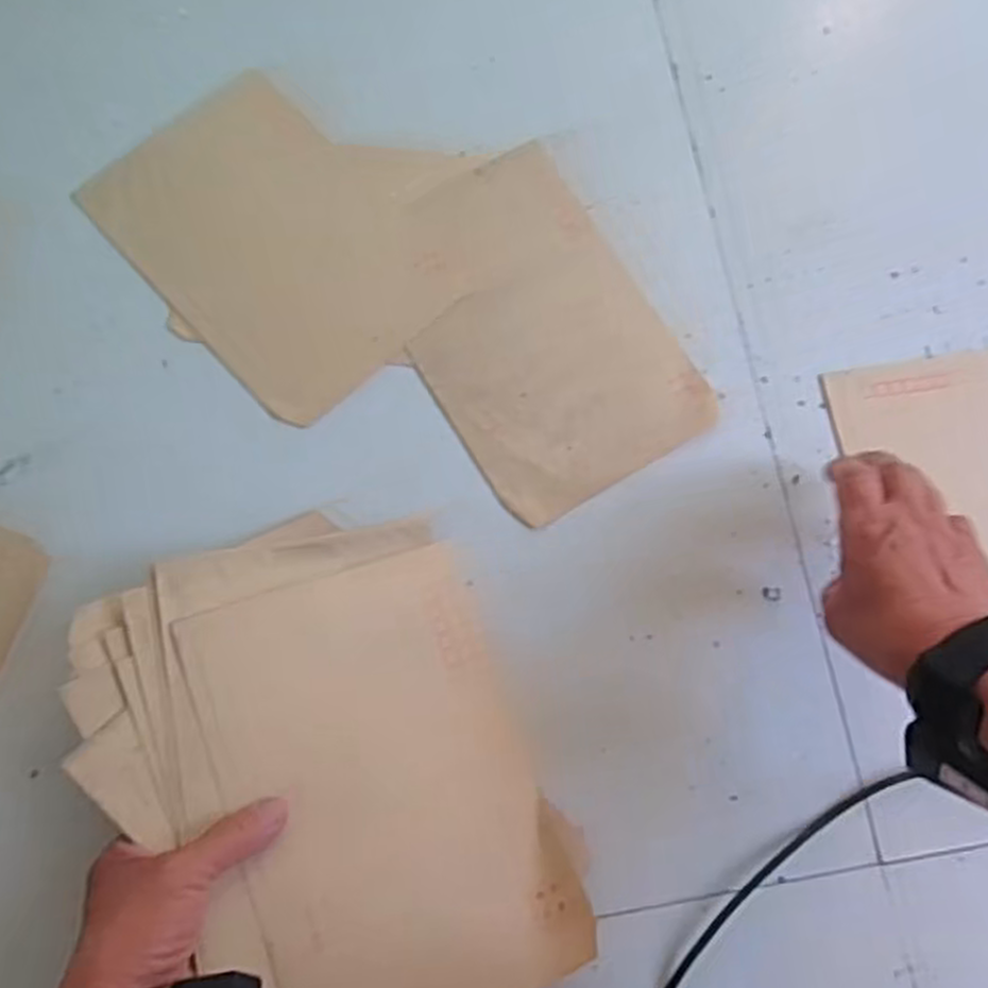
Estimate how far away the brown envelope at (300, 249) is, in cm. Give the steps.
Endpoints: (185, 111), (397, 359)
Physical size ~ 22.3 cm
Size in pixels = sqrt((397 - 185)**2 + (359 - 111)**2) = 326 px
Focal length ~ 830 px
Depth = focal length * physical size / size in pixels = 830 * 22.3 / 326 = 56.8 cm
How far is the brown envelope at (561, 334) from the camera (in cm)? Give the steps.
Endpoints: (439, 187), (628, 476)
Physical size ~ 23.1 cm
Size in pixels = sqrt((628 - 439)**2 + (476 - 187)**2) = 345 px
Depth = focal length * physical size / size in pixels = 830 * 23.1 / 345 = 55.6 cm
